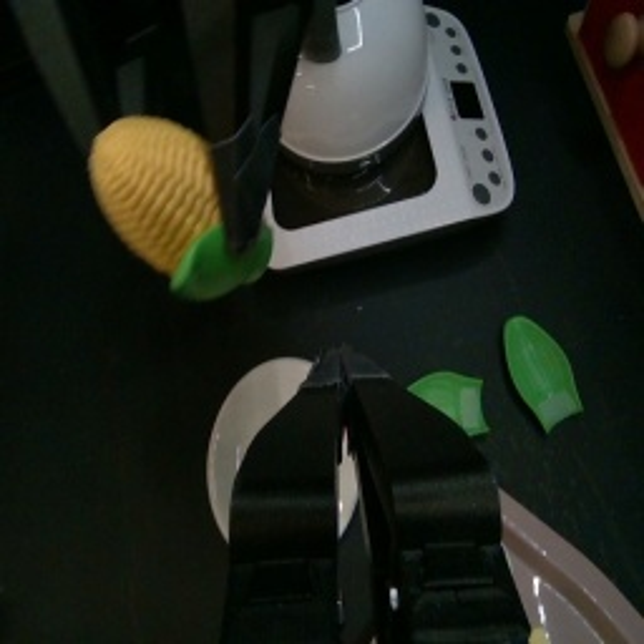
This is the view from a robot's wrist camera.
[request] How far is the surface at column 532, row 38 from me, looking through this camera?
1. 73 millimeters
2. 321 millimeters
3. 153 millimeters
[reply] 2.
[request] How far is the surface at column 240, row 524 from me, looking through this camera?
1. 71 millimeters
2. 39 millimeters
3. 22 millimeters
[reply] 1.
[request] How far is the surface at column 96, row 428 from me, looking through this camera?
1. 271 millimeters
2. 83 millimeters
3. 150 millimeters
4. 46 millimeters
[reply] 1.
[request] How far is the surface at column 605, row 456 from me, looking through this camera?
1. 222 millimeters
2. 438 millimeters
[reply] 1.
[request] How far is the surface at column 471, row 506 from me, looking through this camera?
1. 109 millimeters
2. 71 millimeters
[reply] 2.
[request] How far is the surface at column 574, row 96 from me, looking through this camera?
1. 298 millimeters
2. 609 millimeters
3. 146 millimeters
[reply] 1.
